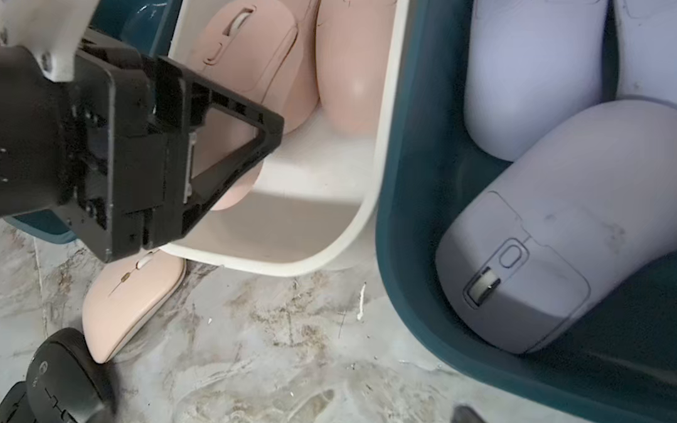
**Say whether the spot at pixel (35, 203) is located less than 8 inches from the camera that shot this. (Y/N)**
Y.

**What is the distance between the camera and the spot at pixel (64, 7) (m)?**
0.12 metres.

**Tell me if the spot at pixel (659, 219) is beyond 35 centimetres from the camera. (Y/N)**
N.

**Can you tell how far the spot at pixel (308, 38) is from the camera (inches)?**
10 inches.

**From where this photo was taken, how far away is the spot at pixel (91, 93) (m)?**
0.12 metres.

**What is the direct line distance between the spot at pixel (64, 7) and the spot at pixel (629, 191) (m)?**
0.20 metres.

